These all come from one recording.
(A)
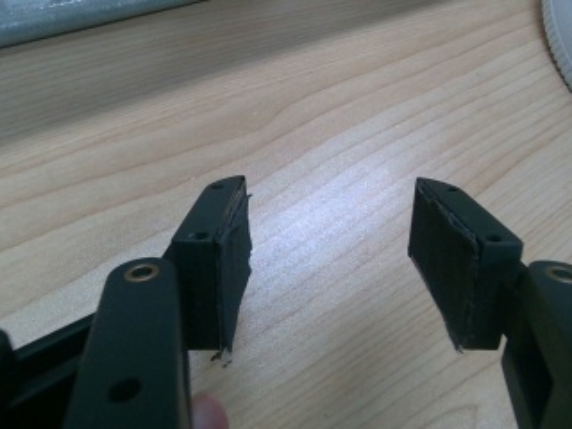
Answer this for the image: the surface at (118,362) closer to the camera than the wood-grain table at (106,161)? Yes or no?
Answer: Yes.
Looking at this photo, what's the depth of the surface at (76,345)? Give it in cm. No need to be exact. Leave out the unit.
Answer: 7
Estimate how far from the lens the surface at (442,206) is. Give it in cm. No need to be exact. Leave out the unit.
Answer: 9
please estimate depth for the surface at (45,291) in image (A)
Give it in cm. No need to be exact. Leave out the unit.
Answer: 11
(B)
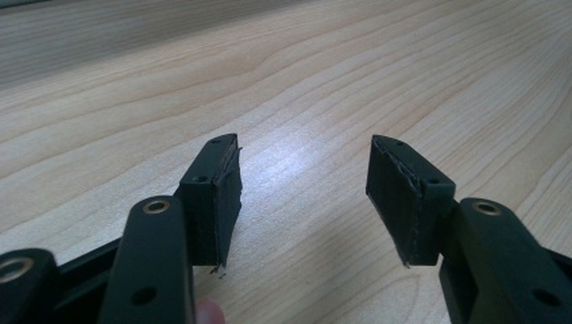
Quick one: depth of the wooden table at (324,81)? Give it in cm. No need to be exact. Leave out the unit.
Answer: 16
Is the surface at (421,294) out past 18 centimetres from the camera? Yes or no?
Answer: No.
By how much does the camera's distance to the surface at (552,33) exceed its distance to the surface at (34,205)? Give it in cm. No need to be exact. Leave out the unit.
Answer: 15
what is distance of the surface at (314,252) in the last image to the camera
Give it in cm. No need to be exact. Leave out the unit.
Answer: 12
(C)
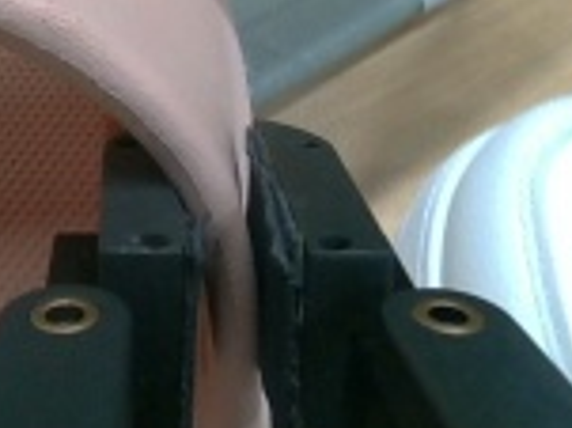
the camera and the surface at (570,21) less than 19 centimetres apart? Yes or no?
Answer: No.
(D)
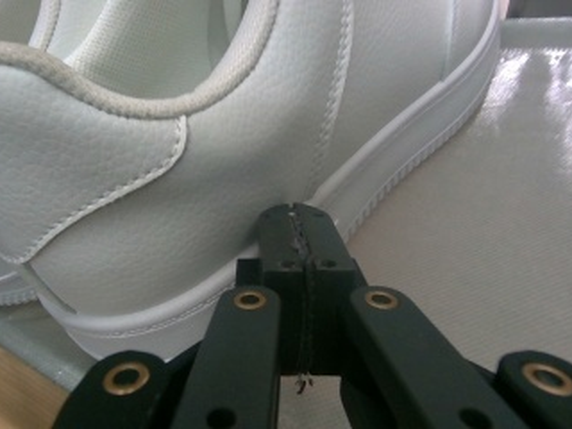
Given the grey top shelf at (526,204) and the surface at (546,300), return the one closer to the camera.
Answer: surface at (546,300)
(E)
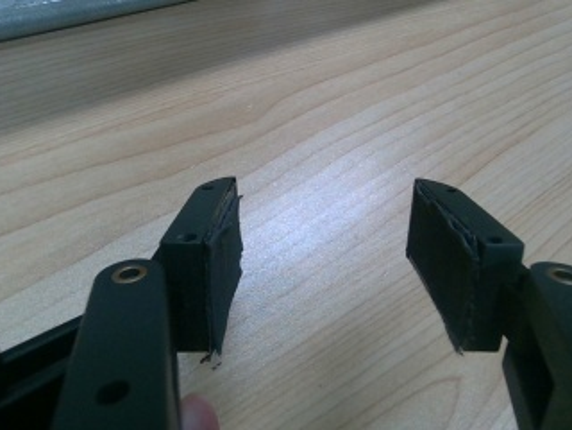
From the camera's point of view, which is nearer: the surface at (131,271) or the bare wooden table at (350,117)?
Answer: surface at (131,271)
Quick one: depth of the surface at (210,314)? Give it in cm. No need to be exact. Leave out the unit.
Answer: 8
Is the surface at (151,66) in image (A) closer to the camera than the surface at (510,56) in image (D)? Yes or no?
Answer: Yes.
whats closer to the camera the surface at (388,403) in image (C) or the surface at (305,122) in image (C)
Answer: surface at (388,403) in image (C)
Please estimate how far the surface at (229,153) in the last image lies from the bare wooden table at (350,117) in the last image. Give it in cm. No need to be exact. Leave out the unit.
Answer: 6
